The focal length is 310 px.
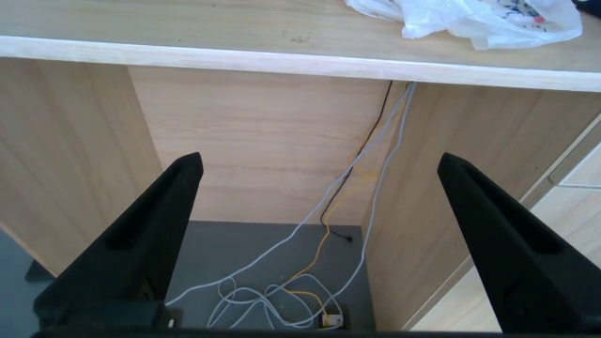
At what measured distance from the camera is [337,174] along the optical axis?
42.79 inches

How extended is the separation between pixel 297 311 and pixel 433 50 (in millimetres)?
996

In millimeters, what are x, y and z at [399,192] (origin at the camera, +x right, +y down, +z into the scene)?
(290, 46, 898)

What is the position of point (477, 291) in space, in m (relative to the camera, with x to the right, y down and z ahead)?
(0.367, 0.236, 0.637)

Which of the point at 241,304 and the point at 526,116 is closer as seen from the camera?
the point at 526,116

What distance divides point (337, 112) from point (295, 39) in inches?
24.51

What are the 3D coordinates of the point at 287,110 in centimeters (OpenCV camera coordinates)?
(-3.5, -19.5, 89.9)

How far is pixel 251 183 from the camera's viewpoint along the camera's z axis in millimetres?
1124

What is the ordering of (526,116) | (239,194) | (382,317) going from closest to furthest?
(526,116), (382,317), (239,194)

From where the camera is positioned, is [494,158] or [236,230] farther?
[236,230]

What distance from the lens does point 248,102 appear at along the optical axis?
88.2cm

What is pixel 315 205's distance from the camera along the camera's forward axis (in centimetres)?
121.1

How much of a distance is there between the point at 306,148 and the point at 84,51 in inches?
30.25

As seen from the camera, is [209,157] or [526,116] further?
[209,157]

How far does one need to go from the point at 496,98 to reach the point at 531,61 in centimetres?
25.6

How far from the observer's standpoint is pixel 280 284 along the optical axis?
1126 mm

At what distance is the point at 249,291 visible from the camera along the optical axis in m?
1.11

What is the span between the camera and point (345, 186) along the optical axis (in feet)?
3.69

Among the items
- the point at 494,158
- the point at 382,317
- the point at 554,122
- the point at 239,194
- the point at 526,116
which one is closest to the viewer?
the point at 554,122

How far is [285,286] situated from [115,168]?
0.68 meters

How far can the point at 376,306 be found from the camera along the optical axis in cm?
107.8

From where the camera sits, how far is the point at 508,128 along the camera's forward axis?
487 millimetres

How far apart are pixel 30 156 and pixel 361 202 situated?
0.97m
